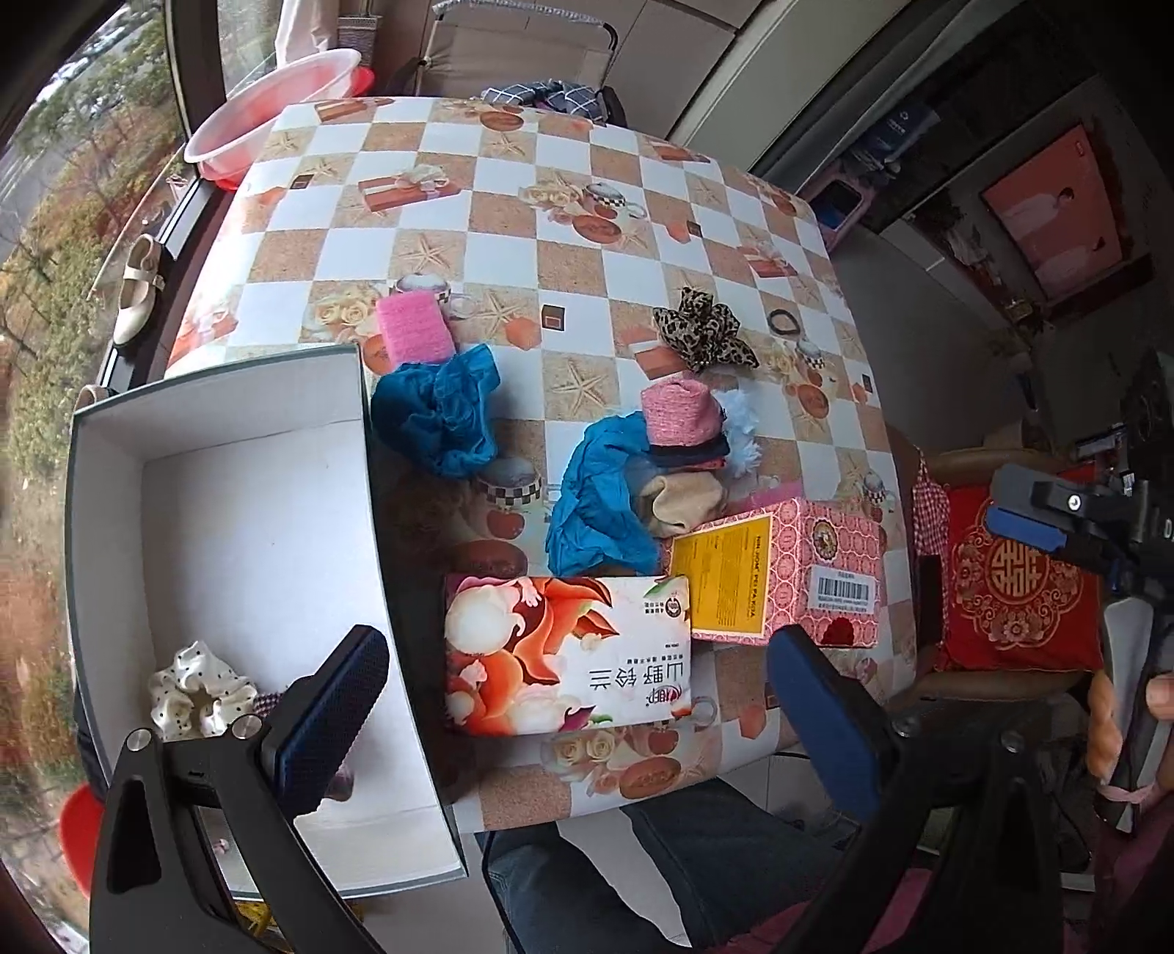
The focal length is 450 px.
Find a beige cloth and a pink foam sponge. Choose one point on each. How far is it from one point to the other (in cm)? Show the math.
Beige cloth: pixel (674, 501), depth ≈ 30.0 cm
Pink foam sponge: pixel (413, 329), depth ≈ 29.3 cm
Gap in the image plane ≈ 22.1 cm
Depth gap = 30.0 - 29.3 = 0.7 cm
Straight-line distance = sqrt(gap in the image plane^2 + depth gap^2) = sqrt(22.1^2 + 0.7^2) = 22.1 cm
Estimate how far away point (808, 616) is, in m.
0.195
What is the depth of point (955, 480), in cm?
68.9
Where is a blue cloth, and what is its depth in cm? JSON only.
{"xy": [430, 412], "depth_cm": 26.6}
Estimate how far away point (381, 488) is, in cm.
28.6
